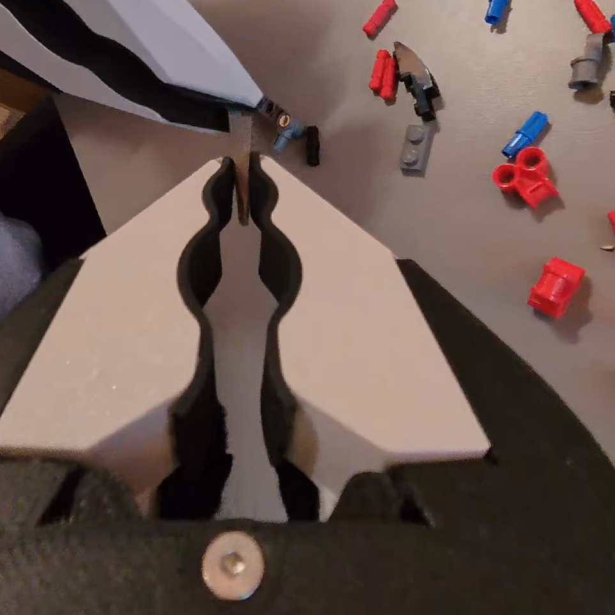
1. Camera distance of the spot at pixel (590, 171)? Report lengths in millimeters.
Somewhere near 154 millimeters.
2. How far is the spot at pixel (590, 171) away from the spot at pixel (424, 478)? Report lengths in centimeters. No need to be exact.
I'd say 12 centimeters.
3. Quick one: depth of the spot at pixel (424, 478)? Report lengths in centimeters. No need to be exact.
Approximately 7 centimeters.
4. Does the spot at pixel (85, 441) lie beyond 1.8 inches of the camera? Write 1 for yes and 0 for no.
1
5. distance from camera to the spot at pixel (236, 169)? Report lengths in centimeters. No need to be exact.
Approximately 13 centimeters.
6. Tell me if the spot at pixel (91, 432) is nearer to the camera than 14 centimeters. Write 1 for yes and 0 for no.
1
